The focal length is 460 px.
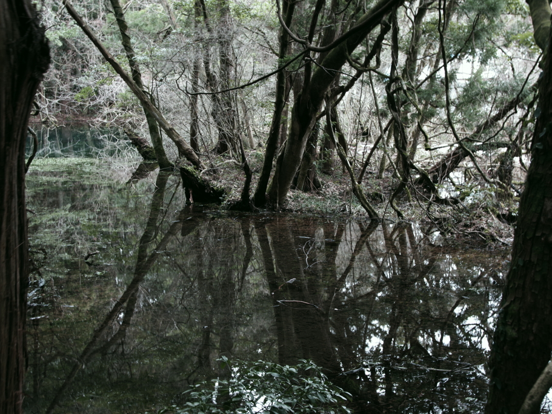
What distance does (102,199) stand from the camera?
11.5 meters

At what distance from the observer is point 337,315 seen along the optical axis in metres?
5.06

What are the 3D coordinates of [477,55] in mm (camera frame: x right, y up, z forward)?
(3857, 2899, 8955)

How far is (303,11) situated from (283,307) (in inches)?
262

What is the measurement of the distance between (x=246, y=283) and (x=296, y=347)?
1.91 meters

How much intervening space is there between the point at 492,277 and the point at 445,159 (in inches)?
192

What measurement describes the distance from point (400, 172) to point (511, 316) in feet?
24.4

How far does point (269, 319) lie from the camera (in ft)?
16.1

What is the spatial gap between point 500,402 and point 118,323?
3.61 metres

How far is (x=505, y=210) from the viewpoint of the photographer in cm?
839

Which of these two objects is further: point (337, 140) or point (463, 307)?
point (337, 140)

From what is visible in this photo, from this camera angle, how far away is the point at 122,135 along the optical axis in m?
18.3

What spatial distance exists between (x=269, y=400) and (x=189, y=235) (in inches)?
223

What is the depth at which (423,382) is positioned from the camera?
3752mm

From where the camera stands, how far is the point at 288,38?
8.10m

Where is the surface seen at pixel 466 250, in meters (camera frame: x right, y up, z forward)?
(3.20, -0.72, 7.87)

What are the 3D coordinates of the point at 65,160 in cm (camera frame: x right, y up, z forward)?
(-821, 182, 1779)

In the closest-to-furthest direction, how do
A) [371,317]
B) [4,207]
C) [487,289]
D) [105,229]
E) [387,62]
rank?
1. [4,207]
2. [371,317]
3. [487,289]
4. [105,229]
5. [387,62]

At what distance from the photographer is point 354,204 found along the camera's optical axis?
10558 mm

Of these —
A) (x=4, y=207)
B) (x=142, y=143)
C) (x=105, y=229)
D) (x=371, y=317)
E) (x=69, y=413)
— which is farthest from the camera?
(x=142, y=143)

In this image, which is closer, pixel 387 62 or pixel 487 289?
pixel 487 289

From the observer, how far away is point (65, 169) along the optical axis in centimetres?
1577

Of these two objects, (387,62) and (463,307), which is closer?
(463,307)
